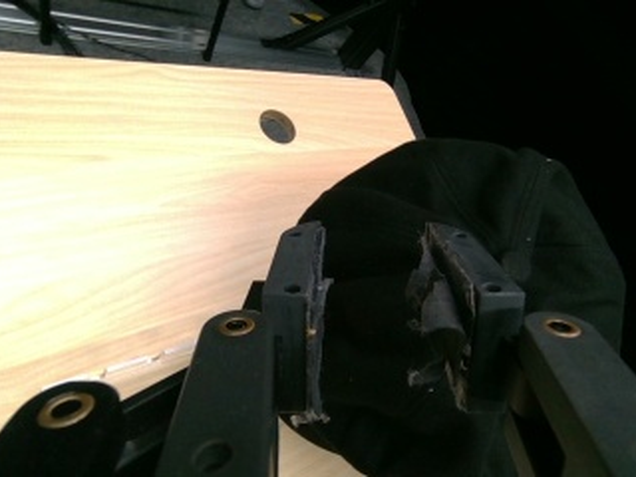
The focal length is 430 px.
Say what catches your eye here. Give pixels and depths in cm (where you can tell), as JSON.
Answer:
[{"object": "cap", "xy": [513, 229]}, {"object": "worktop", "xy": [66, 199], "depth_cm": 38.7}]

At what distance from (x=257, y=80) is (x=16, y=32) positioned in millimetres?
989

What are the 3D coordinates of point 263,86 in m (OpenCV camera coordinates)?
(-0.070, -0.197, 0.562)

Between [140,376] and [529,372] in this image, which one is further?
[140,376]

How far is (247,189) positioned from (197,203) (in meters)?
0.06

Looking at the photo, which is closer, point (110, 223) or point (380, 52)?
point (110, 223)

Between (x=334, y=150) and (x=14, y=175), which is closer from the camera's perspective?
(x=14, y=175)

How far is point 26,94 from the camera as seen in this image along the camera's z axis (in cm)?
40.4

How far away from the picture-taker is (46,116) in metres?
0.41

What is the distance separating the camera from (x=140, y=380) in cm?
36.2

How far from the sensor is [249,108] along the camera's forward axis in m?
0.54

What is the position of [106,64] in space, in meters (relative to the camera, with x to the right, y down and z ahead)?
(-0.220, -0.181, 0.457)

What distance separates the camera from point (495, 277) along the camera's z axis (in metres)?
0.08

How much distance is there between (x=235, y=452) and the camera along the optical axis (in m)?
0.05

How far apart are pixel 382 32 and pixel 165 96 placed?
1.41 metres

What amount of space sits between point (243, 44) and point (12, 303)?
1.43 metres

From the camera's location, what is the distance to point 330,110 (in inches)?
24.11

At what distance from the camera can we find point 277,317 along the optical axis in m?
0.08
